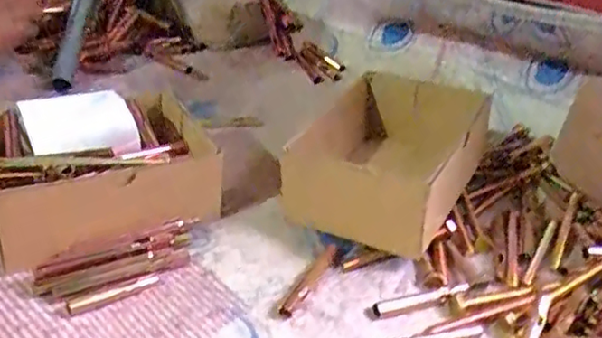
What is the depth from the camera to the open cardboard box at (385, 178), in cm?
58.4
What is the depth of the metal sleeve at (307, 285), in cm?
49.5
